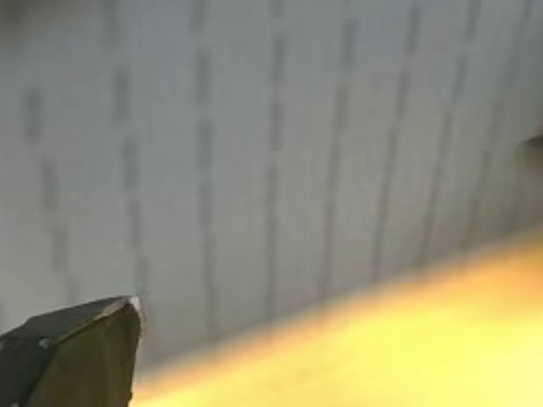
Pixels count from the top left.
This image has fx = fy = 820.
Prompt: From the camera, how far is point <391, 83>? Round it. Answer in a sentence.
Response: It's about 27 cm away.

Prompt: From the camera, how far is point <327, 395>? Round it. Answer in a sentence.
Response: It's about 31 cm away.

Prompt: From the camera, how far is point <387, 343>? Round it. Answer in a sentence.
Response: It's about 33 cm away.

